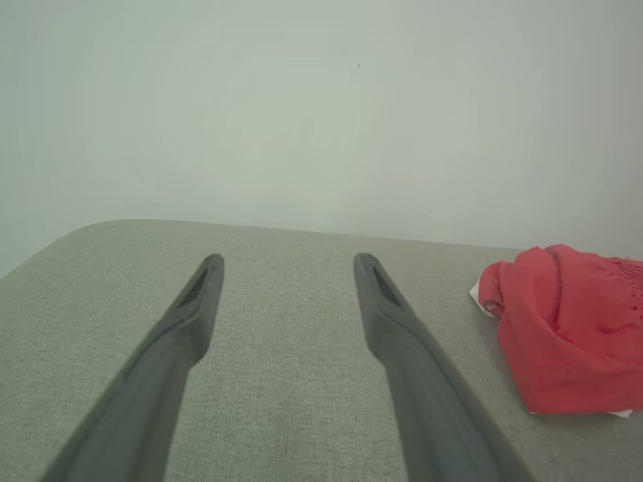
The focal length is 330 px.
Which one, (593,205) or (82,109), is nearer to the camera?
(82,109)

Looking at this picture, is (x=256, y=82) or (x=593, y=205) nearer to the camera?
(x=256, y=82)

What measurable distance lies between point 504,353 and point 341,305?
0.141m

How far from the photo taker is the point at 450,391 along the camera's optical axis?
0.063 metres

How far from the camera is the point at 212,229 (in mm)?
447

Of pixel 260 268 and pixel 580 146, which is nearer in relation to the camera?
pixel 260 268

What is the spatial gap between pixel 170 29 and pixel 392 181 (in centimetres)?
46.3

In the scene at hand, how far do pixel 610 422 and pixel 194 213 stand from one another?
0.631 metres

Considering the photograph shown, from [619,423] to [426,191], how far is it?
467mm

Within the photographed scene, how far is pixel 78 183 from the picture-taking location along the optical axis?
22.65 inches

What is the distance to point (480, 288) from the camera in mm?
332

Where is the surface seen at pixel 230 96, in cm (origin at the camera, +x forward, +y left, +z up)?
(54.9, 15.7, 25.1)

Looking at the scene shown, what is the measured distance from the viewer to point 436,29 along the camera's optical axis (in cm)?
54.5

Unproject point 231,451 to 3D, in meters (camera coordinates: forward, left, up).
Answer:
(0.184, 0.055, -0.129)

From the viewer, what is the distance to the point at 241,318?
0.916 ft

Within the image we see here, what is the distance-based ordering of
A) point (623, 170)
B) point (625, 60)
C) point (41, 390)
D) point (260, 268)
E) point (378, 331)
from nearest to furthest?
point (378, 331)
point (41, 390)
point (260, 268)
point (625, 60)
point (623, 170)

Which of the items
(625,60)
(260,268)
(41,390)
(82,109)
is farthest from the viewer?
(625,60)

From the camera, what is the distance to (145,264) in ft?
1.123

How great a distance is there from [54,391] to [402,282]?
0.331m

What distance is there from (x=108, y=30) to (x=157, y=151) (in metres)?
0.202

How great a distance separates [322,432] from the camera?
203mm

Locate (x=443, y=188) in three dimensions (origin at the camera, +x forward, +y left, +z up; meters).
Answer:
(0.650, -0.232, 0.101)

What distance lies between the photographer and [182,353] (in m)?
0.074
